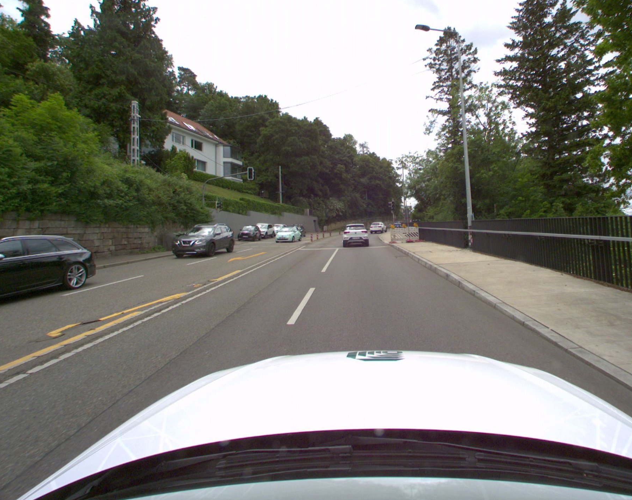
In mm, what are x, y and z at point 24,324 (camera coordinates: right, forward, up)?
(-4711, 6609, -1166)

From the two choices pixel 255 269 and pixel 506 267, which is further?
pixel 255 269

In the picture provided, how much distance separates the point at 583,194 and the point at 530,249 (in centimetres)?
1436

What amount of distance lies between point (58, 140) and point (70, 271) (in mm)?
8030

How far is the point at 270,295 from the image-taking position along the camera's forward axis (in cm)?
790

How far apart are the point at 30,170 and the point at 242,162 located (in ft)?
198

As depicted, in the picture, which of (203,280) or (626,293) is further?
(203,280)

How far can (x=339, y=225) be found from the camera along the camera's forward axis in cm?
7062

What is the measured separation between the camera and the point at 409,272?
10.2 meters

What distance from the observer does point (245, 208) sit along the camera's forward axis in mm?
43009

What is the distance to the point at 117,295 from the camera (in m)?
8.91

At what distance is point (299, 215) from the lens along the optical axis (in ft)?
190

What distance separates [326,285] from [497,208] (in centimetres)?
1522

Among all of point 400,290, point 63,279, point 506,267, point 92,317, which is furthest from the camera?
point 63,279

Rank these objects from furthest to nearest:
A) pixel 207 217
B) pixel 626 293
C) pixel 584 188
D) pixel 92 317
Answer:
pixel 207 217 → pixel 584 188 → pixel 92 317 → pixel 626 293

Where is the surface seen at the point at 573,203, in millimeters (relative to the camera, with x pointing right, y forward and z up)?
(15044, 17721, 2586)

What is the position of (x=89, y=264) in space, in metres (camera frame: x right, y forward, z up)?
(-6.17, 10.70, -0.34)

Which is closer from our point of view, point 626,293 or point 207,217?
point 626,293

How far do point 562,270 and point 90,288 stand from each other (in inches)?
484

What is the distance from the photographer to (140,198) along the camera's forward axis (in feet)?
66.4

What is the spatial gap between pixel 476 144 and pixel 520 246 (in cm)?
1220

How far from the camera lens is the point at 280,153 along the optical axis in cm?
6140

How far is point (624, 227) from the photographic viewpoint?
5.60 metres
